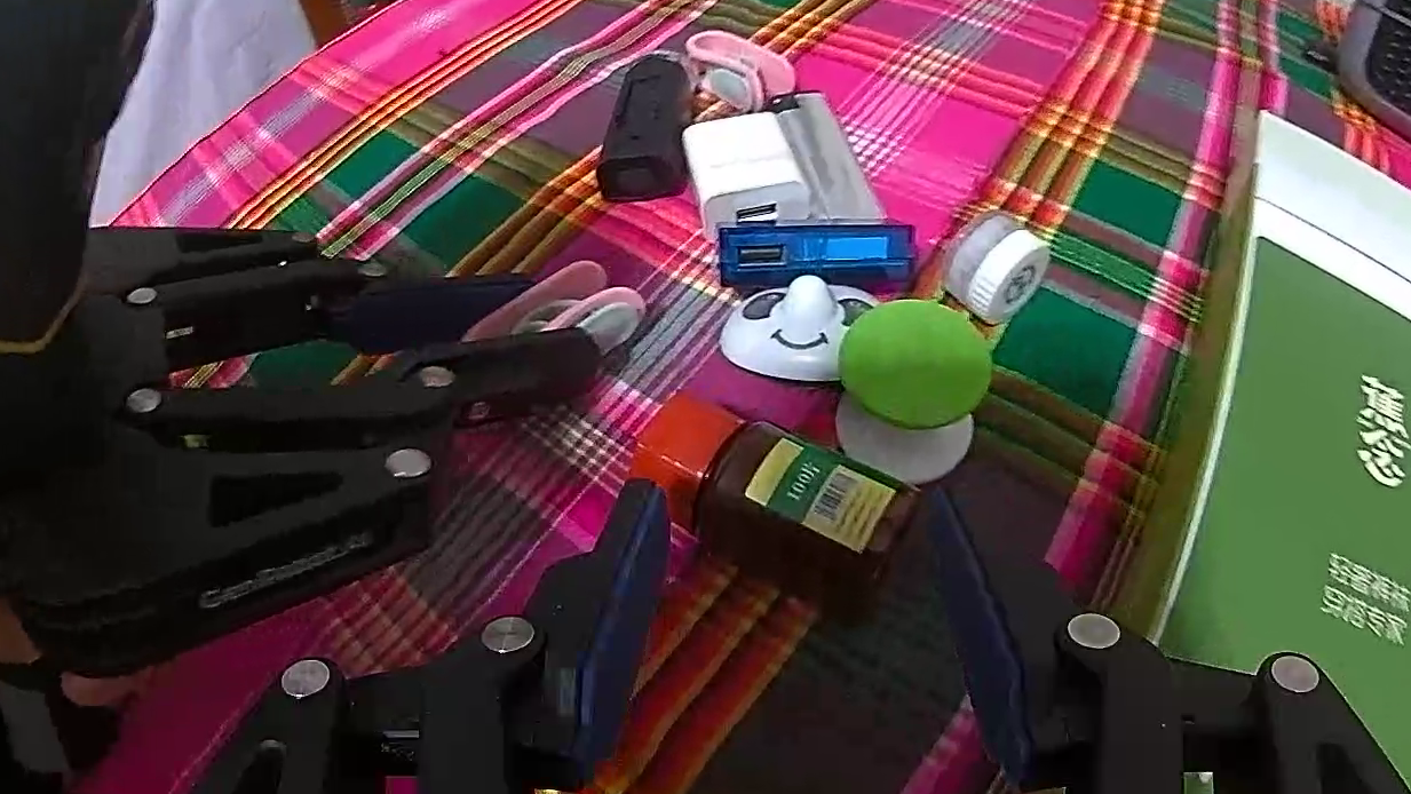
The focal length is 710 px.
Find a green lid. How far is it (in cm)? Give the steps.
Pixel: (913, 360)
Edge pixels: (840, 364), (991, 364)
Apparent span = 991 - 840 = 151 px
True span ≈ 3.3 cm
Distance from the camera = focal length * true span / apparent span = 710 * 3.3 / 151 = 15.5 cm
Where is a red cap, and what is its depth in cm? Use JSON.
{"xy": [684, 433], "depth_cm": 14.1}
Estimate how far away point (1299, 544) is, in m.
0.140
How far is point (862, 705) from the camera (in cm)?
13.1
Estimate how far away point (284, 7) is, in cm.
85.6
